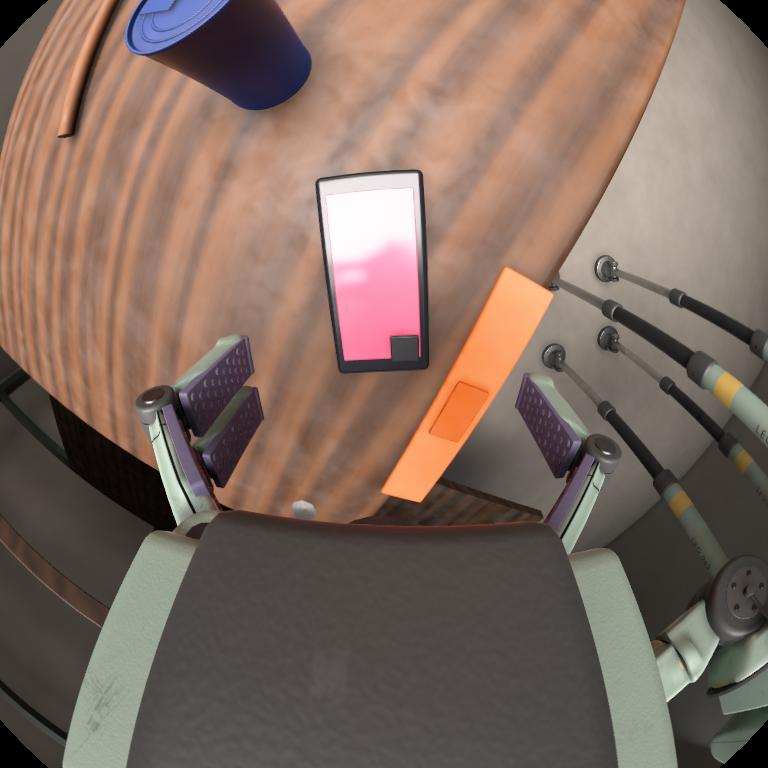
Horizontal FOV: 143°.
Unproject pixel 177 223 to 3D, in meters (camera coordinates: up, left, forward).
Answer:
(0.135, 0.174, 0.193)

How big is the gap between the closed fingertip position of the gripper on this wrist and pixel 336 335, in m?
0.114

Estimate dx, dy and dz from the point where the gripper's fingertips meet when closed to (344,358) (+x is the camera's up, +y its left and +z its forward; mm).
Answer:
(20, 33, 108)

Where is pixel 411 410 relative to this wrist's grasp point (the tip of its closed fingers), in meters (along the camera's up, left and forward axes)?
(-0.024, -0.023, 0.144)

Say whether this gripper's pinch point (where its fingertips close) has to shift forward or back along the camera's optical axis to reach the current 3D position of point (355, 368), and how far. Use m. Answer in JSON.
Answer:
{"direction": "forward", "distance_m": 0.114}

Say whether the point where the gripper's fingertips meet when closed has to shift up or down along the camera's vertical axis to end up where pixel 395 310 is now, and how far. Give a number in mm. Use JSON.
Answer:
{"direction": "up", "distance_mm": 54}

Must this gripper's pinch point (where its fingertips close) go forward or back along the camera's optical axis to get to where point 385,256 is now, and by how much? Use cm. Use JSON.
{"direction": "forward", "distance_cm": 6.8}

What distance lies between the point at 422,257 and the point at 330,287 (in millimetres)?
70

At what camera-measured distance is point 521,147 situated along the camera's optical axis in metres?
0.161

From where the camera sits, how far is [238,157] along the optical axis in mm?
170

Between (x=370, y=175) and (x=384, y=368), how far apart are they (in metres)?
0.147

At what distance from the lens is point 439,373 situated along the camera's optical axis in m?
0.257

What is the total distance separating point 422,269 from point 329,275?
0.219 ft

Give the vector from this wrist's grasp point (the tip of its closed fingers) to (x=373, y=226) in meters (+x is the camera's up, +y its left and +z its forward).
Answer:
(0.107, 0.009, 0.057)

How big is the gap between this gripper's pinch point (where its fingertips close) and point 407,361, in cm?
10.7

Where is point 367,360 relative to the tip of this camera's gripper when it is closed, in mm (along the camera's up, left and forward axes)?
(19, 15, 110)

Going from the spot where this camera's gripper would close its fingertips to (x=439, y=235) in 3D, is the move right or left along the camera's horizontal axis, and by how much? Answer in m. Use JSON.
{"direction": "right", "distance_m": 0.038}

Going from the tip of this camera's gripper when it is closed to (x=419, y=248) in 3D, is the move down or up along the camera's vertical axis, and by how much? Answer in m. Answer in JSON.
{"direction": "up", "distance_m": 0.094}

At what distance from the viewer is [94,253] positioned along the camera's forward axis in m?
0.197

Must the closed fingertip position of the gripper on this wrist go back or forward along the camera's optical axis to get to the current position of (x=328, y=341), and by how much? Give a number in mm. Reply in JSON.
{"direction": "forward", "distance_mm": 113}
